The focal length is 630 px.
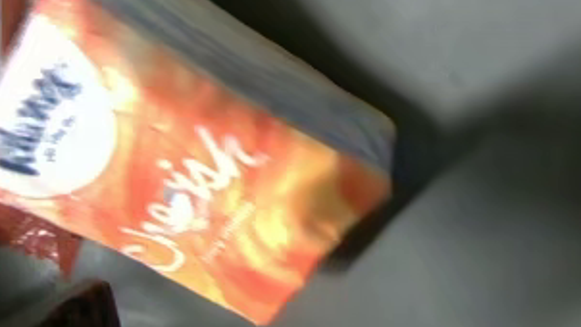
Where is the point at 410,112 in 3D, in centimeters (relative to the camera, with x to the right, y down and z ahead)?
(2.8, -1.2, 14.3)

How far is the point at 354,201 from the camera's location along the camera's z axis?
0.421 feet

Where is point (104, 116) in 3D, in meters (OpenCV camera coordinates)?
(-0.034, -0.009, 0.125)

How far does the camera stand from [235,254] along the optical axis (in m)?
0.137

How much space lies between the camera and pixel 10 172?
135 mm

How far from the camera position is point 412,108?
0.466ft

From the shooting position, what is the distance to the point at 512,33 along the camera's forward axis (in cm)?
12.7

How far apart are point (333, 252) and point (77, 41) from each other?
80mm

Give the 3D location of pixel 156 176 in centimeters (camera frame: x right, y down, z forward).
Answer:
(-2.5, 0.2, 12.9)

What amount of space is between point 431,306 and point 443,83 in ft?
0.191

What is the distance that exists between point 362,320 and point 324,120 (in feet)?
0.210

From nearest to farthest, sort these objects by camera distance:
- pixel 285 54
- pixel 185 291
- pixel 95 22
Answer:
pixel 95 22 → pixel 285 54 → pixel 185 291

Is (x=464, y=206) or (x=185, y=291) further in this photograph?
(x=185, y=291)

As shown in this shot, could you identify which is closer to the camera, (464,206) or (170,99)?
(170,99)

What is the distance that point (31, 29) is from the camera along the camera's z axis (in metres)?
0.122

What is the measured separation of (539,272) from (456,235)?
2.1 centimetres

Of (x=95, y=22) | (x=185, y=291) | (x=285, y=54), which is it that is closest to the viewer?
(x=95, y=22)

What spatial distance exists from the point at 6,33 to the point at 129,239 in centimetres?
5.4

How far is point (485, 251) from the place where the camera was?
0.147m

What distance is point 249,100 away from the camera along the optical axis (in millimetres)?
123

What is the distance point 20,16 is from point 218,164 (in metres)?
0.060

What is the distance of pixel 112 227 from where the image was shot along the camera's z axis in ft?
0.453
